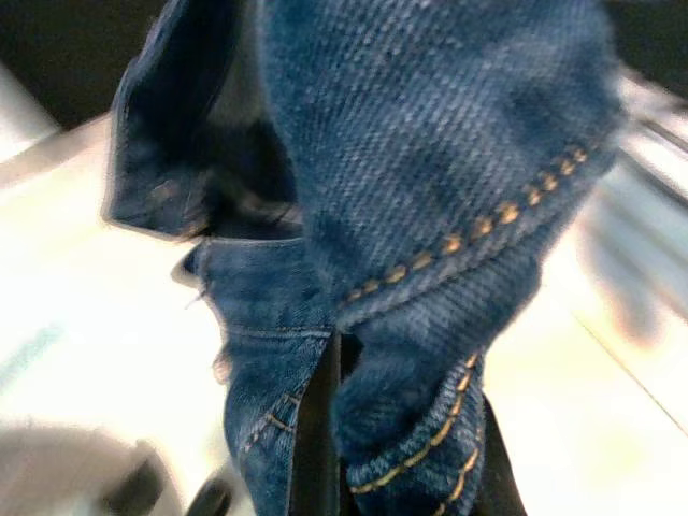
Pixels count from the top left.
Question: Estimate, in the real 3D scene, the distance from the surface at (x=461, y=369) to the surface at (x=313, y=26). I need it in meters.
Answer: about 0.052 m

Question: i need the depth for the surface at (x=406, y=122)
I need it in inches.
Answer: about 2.3 in

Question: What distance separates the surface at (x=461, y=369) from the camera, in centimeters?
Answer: about 6.0 cm

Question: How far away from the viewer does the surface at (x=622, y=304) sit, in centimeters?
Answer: about 85.3 cm

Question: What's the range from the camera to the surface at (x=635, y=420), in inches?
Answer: about 29.6 in

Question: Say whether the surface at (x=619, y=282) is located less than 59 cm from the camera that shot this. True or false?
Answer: false

